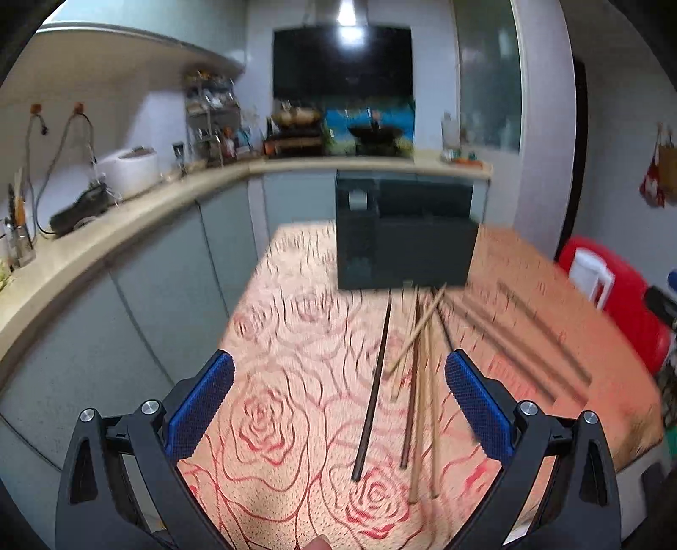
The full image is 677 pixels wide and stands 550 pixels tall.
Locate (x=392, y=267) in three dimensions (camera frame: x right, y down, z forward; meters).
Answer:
(0.079, -0.019, 0.368)

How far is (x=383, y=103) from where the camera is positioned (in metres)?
1.358

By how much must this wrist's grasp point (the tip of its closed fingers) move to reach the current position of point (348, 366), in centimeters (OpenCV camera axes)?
(1.1, 5.8, 14.3)

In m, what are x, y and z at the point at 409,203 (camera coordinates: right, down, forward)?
(0.105, -0.113, 0.359)

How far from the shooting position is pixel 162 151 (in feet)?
3.014

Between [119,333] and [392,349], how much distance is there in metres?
0.583

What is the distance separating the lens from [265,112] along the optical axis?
141.8 cm

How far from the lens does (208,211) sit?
0.838m

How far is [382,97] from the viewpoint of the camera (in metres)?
1.334

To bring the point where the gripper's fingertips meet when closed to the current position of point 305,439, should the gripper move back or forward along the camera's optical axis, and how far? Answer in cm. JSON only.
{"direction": "forward", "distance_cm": 6.9}

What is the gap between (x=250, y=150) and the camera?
4.302 ft

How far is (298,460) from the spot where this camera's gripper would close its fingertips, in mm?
132

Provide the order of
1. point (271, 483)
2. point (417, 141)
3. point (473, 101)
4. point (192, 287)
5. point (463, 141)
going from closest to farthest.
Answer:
1. point (271, 483)
2. point (192, 287)
3. point (473, 101)
4. point (463, 141)
5. point (417, 141)

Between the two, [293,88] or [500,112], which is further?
[293,88]

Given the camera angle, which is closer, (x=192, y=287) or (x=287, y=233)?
(x=287, y=233)

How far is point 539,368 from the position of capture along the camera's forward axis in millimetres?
238

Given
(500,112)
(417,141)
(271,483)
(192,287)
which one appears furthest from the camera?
(417,141)

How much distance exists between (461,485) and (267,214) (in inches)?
50.96

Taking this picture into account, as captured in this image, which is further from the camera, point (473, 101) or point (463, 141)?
point (463, 141)

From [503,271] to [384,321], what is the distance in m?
0.290

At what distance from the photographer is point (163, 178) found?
0.929 meters

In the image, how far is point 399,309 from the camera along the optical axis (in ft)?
1.163

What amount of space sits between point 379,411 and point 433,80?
1828 mm

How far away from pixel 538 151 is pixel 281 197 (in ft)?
3.877

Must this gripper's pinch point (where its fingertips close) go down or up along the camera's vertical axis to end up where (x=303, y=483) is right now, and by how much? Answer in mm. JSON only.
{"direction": "down", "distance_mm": 129}

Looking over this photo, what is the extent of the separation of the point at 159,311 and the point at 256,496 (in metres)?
0.625

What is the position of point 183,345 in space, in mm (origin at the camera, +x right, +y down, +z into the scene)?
(-488, 205, 701)
